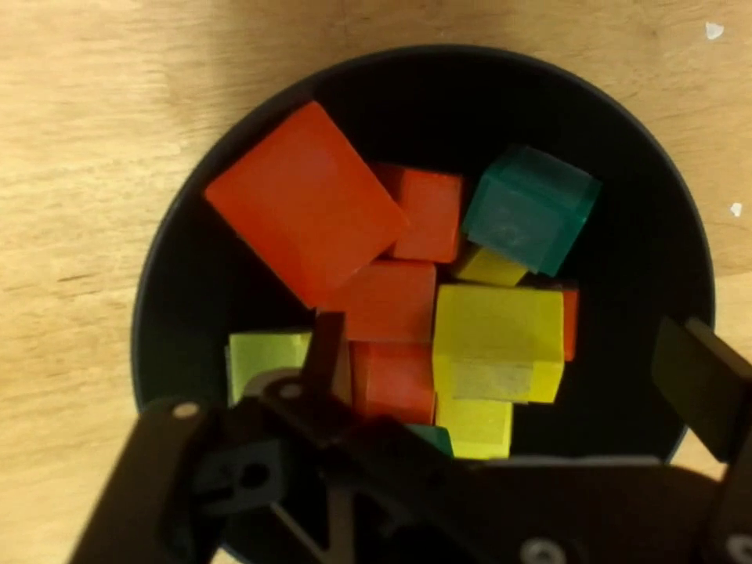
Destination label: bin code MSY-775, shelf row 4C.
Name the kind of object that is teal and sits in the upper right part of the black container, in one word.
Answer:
Block
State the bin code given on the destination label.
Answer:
The bin code is MSY-775.
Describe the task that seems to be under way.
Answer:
A gripper seems to be picking up or placing coloured blocks in a round black container.
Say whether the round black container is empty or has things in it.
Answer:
The round black container has several things in it.
Grasp planning: width of the green block at x=530, y=215? A rough figure will do.
Answer:
In reality, the green block at x=530, y=215 is 4 centimeters wide.
